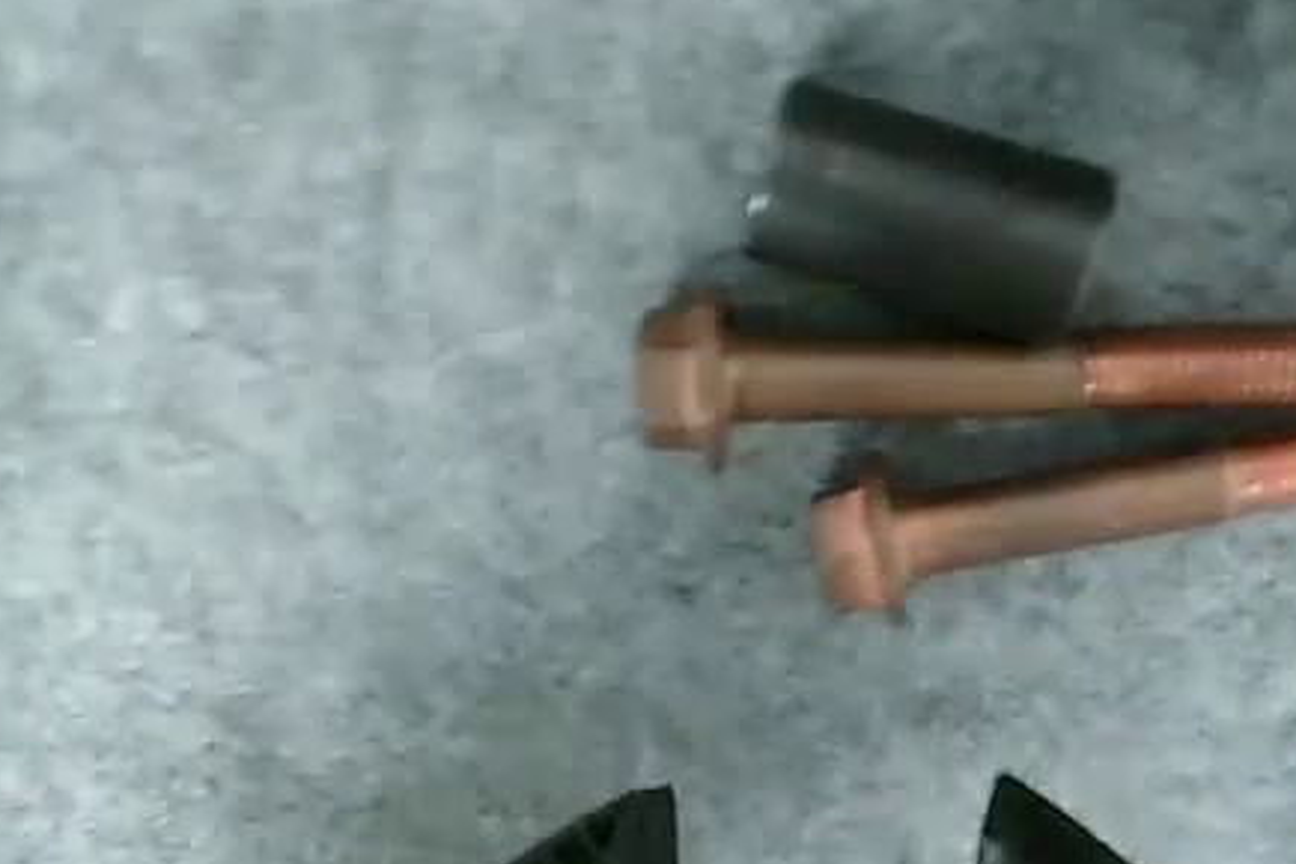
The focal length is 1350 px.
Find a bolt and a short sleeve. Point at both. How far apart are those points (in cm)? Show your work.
Bolt: at (987, 376), depth ~ 13.0 cm
Short sleeve: at (928, 210), depth ~ 12.1 cm
Gap across the image ~ 1.5 cm
Depth gap = 13.0 - 12.1 = 0.9 cm
Straight-line distance = sqrt(gap across the image**2 + depth gap**2) = sqrt(1.5**2 + 0.9**2) = 1.7 cm
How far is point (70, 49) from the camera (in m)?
0.134
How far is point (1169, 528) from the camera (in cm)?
13.9
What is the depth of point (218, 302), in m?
0.150
